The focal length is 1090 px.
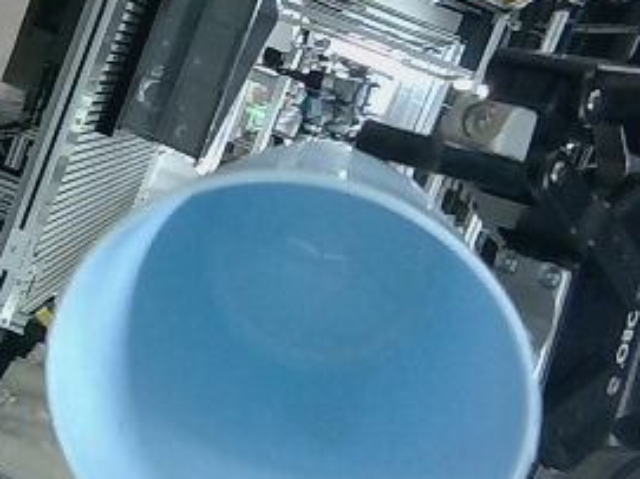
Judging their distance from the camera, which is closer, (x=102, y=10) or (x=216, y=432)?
(x=216, y=432)

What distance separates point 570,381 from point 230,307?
0.380 ft

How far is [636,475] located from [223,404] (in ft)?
0.662

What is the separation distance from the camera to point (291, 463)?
268 millimetres

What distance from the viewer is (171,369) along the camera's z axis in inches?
10.49

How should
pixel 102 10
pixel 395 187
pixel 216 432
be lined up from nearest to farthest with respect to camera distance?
pixel 395 187, pixel 216 432, pixel 102 10

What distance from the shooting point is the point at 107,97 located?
2.070 meters

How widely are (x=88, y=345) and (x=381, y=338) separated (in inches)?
3.34

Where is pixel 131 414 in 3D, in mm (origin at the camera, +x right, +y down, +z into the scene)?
(-43, 40, 249)

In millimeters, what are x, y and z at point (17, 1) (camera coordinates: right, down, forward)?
(-362, -286, 1273)

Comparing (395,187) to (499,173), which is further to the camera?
(499,173)

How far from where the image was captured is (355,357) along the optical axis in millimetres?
289

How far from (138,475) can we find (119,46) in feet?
6.010

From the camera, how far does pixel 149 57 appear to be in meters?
2.098

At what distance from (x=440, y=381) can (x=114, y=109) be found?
6.322ft

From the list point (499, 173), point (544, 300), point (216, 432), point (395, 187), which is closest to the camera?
point (395, 187)

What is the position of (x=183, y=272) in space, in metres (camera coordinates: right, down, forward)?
(-0.035, 0.008, 0.279)

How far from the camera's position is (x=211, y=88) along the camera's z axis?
2.130m

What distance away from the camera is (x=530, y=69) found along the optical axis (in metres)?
0.328

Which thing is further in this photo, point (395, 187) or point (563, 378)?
point (563, 378)

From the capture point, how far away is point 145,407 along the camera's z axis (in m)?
0.254

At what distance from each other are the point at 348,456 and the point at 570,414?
9.9 cm

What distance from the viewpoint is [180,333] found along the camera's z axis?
0.897ft
